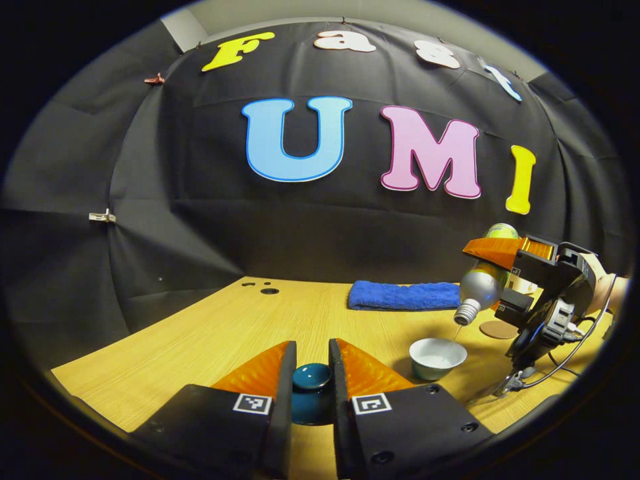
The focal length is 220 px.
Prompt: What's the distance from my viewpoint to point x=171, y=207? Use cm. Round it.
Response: Close to 60 centimetres.

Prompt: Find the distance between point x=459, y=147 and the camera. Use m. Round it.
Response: Maybe 0.54 metres.

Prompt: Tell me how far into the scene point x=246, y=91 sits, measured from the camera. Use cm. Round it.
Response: Its depth is about 53 centimetres.

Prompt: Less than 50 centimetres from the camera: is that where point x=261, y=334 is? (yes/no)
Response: yes

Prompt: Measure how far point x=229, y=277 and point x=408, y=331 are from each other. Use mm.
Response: ~625 millimetres

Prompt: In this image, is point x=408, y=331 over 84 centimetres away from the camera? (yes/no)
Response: no

